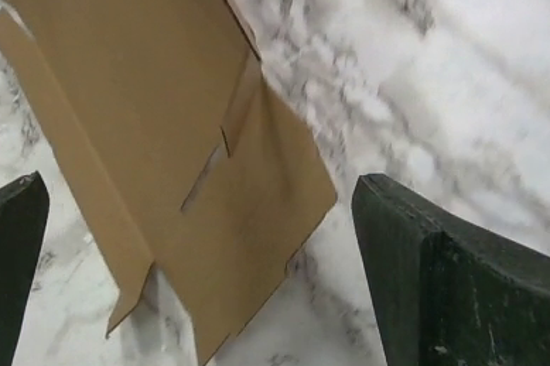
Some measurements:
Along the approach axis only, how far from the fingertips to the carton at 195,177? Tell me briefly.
Approx. 68 mm.
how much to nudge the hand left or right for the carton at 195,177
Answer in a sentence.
My estimate is 6 mm left.
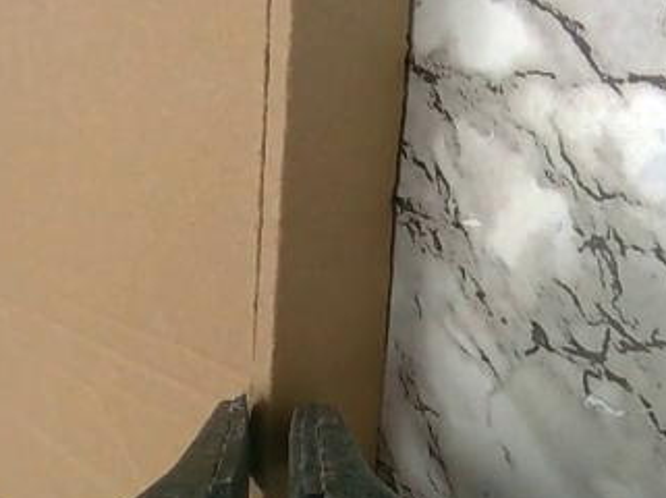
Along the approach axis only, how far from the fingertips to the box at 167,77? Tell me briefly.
Approx. 59 mm.
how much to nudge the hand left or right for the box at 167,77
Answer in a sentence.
My estimate is 22 mm left.
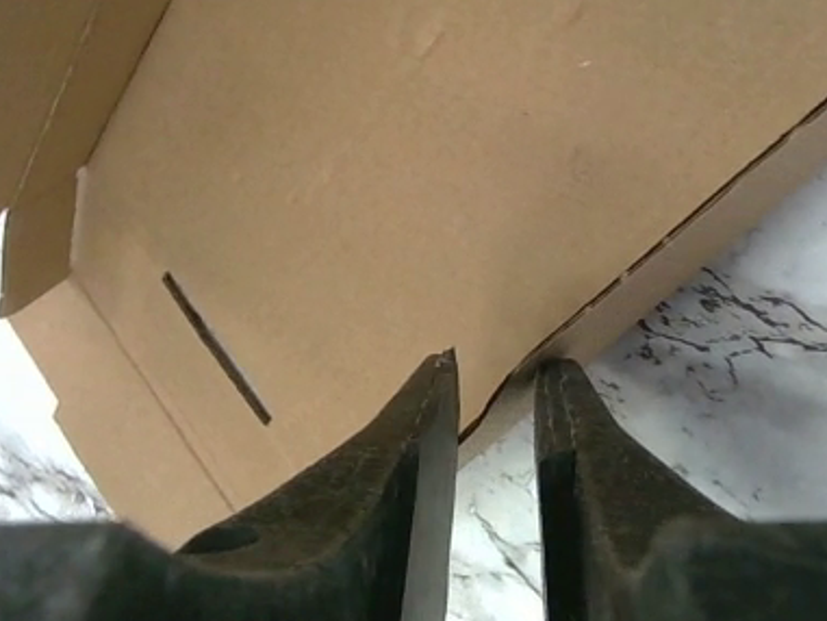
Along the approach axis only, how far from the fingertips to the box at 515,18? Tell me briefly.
Approx. 52 mm.
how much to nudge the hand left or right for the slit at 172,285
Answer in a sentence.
My estimate is 88 mm left.
